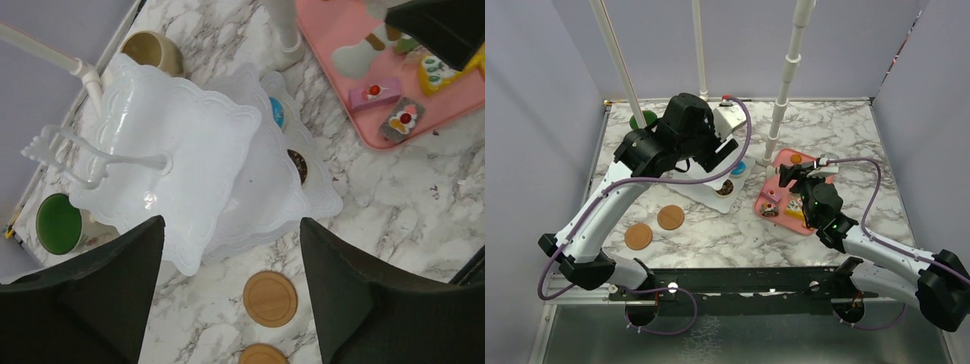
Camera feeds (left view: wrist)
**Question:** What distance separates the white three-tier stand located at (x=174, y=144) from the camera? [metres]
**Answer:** 0.26 m

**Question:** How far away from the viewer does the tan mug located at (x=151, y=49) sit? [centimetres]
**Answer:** 50 cm

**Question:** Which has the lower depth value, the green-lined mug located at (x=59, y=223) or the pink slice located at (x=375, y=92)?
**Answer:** the pink slice

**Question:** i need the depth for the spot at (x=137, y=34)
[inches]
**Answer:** 19 in

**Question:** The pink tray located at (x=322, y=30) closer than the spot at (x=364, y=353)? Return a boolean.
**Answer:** false

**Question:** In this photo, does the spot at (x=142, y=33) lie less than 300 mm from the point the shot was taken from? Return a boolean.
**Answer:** false

